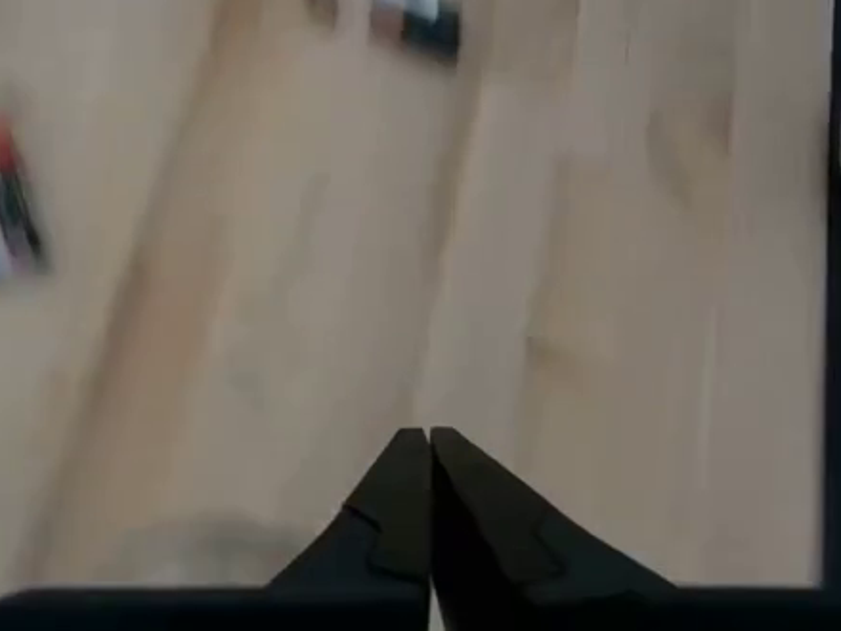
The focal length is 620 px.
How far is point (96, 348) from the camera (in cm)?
26.5
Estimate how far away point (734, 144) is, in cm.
33.1
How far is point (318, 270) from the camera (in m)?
0.29
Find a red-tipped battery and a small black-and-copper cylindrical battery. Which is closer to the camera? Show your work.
Red-tipped battery: pixel (2, 159), depth ≈ 27.2 cm
Small black-and-copper cylindrical battery: pixel (419, 31), depth ≈ 31.0 cm
Comparison: 27.2 < 31.0
Closer to the camera: red-tipped battery
